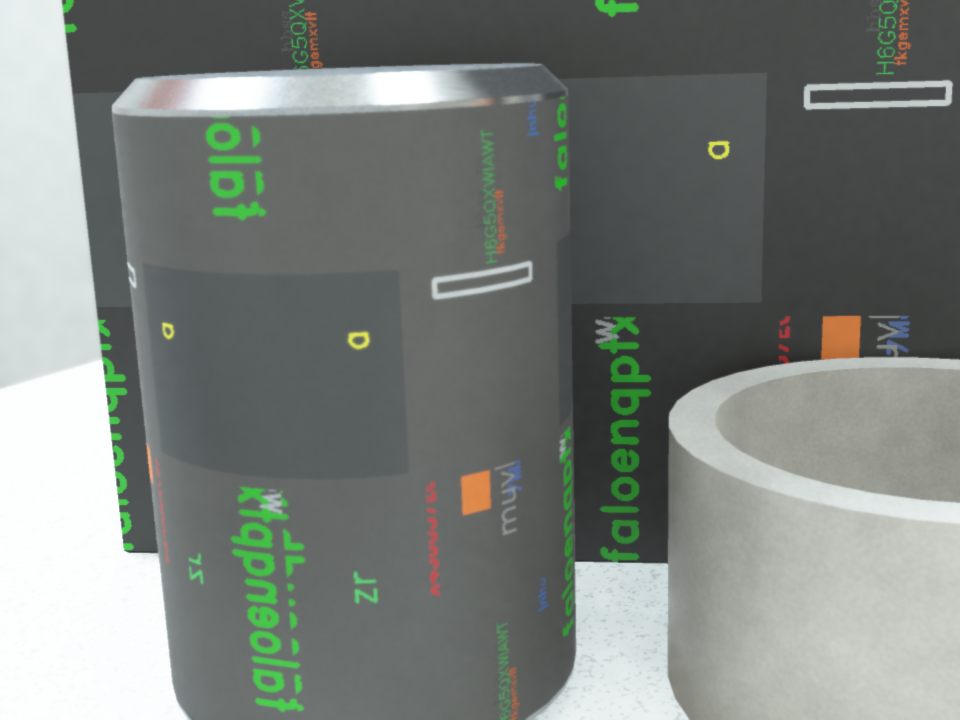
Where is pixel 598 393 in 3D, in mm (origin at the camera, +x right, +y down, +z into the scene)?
(26, 7, 265)

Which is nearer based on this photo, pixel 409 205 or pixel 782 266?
pixel 409 205

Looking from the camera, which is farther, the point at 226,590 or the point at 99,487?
the point at 99,487

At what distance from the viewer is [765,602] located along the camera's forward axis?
18.7cm

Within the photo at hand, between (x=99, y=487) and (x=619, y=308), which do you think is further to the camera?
(x=99, y=487)

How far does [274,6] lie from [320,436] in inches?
4.46

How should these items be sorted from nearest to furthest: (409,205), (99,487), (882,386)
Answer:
(409,205) < (882,386) < (99,487)

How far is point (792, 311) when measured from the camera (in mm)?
255

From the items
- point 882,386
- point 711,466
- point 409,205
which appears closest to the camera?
point 409,205

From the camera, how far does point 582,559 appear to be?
0.275m

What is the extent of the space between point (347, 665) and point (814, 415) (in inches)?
4.39

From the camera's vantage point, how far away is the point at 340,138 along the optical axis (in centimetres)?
16.9

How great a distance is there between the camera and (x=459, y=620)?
0.626ft

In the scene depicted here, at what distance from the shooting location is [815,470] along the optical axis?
25.1 cm

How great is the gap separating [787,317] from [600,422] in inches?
1.79

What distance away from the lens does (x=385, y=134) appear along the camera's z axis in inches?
6.67

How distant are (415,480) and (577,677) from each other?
2.58 inches

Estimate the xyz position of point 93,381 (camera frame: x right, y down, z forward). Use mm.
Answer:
(-140, 8, 444)

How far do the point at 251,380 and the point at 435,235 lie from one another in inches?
1.35

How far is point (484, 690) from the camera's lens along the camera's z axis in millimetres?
196

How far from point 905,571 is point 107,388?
0.594 feet

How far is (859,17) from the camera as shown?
0.786 feet

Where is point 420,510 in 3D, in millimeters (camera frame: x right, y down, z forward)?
(-9, 23, 184)
